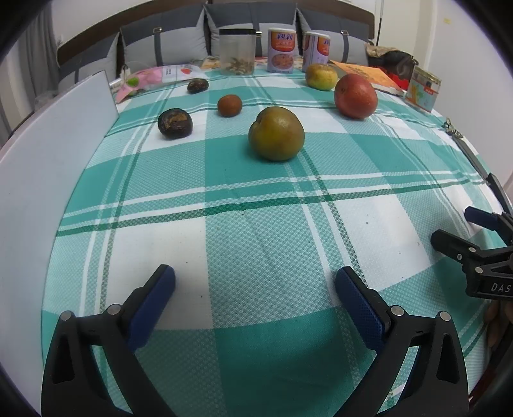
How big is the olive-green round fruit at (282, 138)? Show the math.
Actual size ≈ 4.6 cm
Edges: (254, 120), (300, 150)
Size in the image = √((300 − 254)² + (150 − 120)²) = 55 px
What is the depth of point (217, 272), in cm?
11.4
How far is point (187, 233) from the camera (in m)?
0.130
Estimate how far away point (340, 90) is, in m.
0.222
